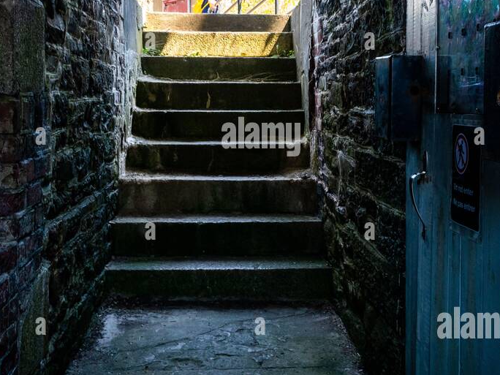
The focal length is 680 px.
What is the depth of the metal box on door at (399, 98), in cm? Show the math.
Opposite edges: (399, 54), (399, 142)
True size ≈ 33.6 cm
Size in pixels = 142 − 54 = 88 px
Depth = focal length × true size / size in pixels = 680 × 33.6 / 88 = 259.6 cm
